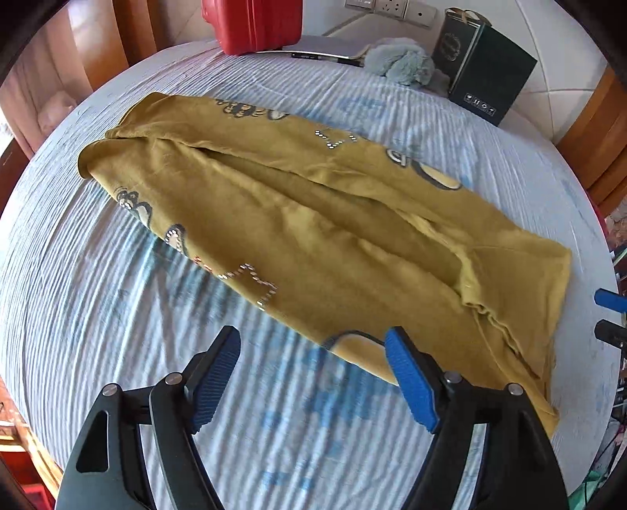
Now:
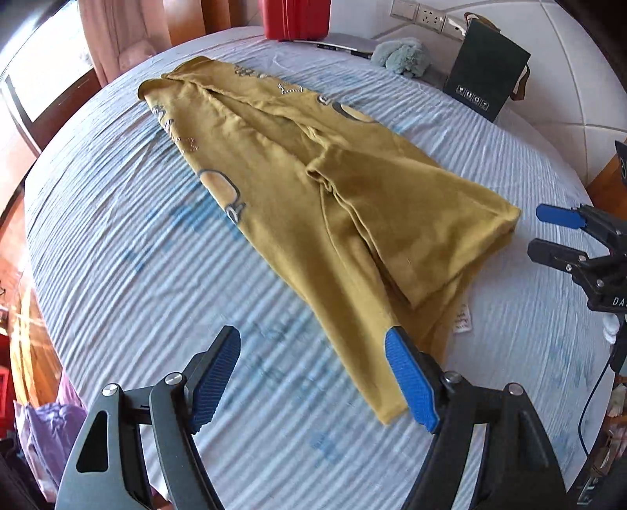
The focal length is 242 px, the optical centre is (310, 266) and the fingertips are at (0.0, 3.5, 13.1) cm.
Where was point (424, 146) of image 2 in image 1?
[492, 199]
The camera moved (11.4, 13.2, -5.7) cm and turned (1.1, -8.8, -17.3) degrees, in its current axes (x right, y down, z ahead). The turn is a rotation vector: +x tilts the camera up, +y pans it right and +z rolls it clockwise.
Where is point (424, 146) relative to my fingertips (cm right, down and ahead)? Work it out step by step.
Same point in image 1: (492, 199)
Lens distortion: too large to triangulate
Depth by eye ~ 22.9 cm
Right of the camera ~ 12.9 cm
Down from the camera ~ -13.6 cm
From the fingertips = (right, down, depth) - fingertips = (12.9, -13.6, 22.9) - (0.0, 3.5, 13.1) = (12.9, -17.1, 9.8) cm
Is that point where the fingertips would close? no
